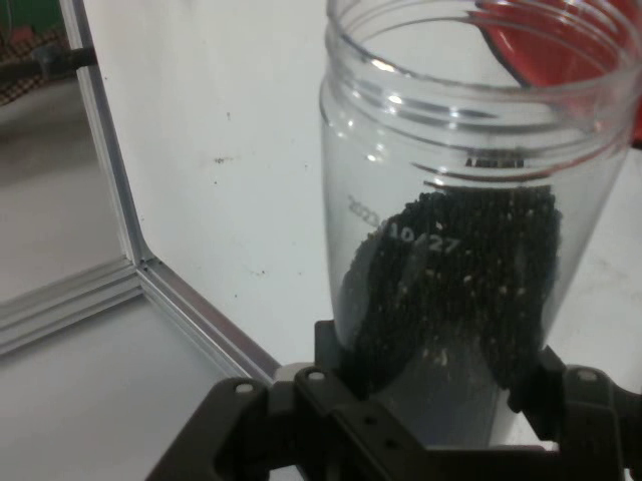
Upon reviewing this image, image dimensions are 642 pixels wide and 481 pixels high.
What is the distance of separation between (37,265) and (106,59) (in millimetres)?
688

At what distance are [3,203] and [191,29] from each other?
120.1 centimetres

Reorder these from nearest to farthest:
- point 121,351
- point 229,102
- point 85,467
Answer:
point 229,102 → point 85,467 → point 121,351

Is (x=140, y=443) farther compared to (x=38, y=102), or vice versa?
(x=38, y=102)

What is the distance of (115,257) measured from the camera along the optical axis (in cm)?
112.5

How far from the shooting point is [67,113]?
6.856ft

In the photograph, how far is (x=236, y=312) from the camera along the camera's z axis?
68.9cm

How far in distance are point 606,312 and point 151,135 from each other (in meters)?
0.539

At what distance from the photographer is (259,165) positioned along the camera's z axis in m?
0.518

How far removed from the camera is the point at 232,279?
2.176ft

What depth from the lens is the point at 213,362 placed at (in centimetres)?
92.1

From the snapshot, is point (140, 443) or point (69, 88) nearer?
point (140, 443)

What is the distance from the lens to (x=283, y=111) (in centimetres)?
45.7

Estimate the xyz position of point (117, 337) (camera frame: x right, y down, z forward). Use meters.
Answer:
(-0.339, 0.162, 1.017)

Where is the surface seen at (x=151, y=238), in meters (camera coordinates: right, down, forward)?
(-0.233, -0.002, 0.837)

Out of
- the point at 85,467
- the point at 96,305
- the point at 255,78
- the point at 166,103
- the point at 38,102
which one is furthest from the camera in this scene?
the point at 38,102

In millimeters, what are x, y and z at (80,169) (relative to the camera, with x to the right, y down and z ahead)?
(-659, -194, 1675)

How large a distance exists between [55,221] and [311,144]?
1156mm

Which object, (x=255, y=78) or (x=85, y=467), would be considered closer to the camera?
(x=255, y=78)

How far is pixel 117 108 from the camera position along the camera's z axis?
749 mm

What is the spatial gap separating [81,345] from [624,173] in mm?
925

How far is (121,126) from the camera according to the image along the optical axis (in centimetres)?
76.4

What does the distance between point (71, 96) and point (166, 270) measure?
4.735 ft
